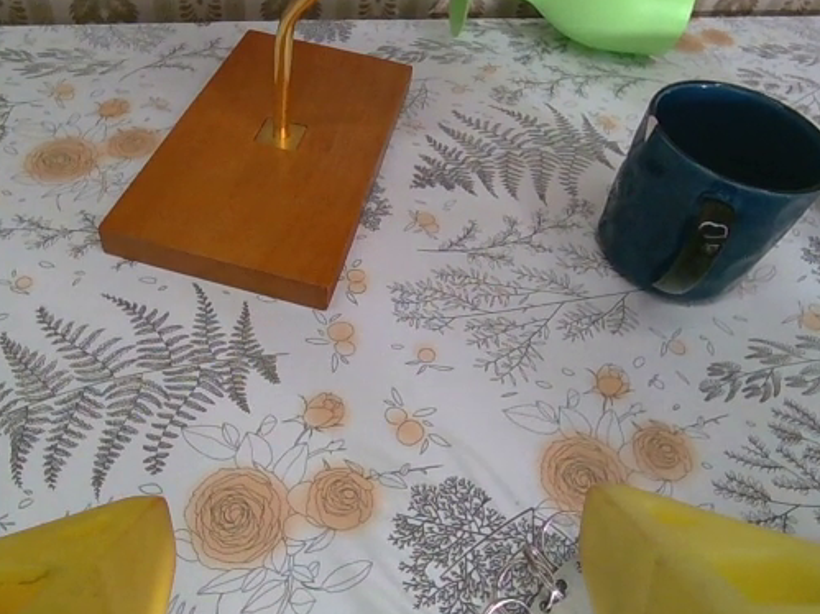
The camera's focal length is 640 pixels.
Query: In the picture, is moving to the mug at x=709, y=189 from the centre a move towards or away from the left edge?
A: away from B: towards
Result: A: away from
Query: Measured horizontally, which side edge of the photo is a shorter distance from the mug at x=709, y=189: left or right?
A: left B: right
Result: B: right
